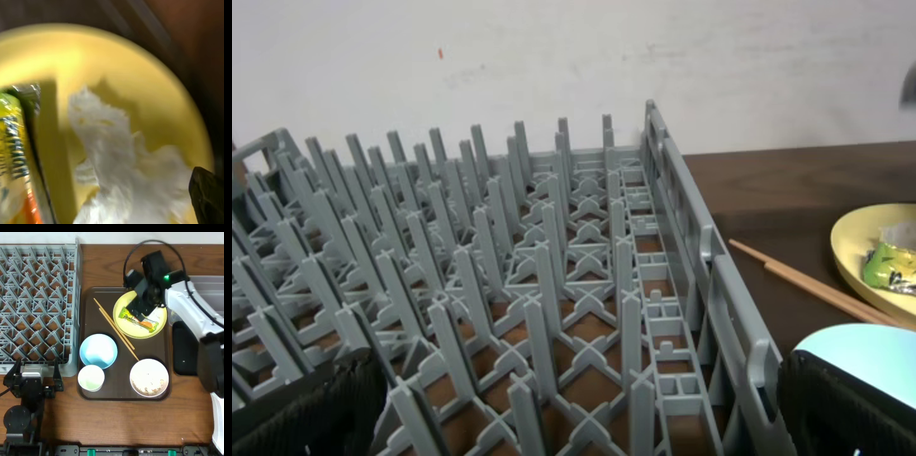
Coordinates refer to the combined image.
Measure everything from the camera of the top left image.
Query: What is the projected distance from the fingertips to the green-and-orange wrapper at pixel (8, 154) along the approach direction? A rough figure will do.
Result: Roughly 3 centimetres
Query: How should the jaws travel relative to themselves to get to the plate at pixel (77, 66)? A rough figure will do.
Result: 1 centimetre left, 4 centimetres up, 5 centimetres forward
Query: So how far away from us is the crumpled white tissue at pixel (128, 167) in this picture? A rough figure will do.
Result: Roughly 13 centimetres
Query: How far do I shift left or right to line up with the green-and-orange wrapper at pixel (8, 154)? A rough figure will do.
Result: 5 centimetres left
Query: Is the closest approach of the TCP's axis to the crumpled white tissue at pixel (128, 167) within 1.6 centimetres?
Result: Nope
